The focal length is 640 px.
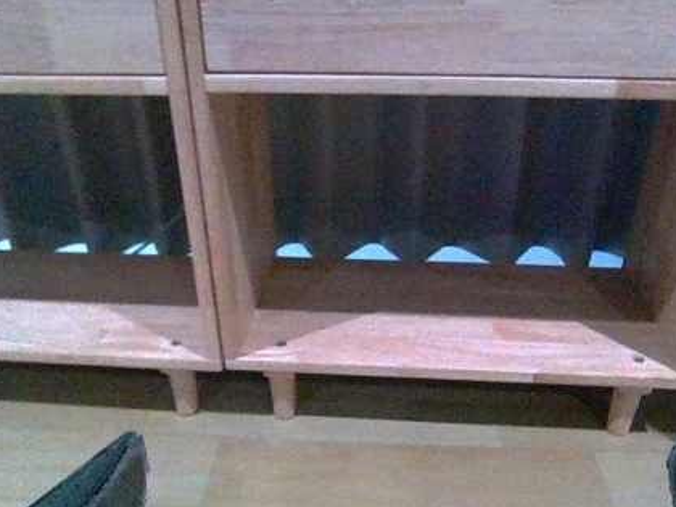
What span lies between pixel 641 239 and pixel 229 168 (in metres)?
0.585

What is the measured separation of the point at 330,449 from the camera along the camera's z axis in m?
0.821

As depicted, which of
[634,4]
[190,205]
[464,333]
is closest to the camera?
[634,4]

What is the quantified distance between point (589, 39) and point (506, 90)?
0.272 feet

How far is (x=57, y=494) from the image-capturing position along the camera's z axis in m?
0.082

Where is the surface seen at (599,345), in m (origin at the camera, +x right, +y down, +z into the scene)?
(0.338, 0.119, 0.812)

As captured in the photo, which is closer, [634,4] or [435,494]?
[634,4]

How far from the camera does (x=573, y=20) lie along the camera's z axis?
580mm

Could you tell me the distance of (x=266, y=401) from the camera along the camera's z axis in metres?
0.890

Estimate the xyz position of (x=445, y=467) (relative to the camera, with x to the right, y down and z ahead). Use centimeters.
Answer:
(13.7, 27.3, 79.4)

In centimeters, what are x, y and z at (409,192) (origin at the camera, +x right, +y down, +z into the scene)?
(10.9, -9.1, 98.2)

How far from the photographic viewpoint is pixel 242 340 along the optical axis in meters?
0.834

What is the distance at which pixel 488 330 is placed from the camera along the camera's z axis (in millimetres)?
853

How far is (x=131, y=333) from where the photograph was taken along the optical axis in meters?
0.834

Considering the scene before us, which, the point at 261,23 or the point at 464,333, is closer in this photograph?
the point at 261,23

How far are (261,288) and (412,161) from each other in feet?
0.959

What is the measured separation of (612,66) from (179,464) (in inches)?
26.15

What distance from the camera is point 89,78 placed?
0.647 m

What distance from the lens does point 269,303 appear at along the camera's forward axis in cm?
90.5

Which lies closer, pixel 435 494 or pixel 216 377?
pixel 435 494

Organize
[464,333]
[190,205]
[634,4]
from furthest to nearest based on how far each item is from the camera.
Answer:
[464,333] → [190,205] → [634,4]

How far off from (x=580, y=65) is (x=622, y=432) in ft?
1.610

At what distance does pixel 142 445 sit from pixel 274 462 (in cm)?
74.8
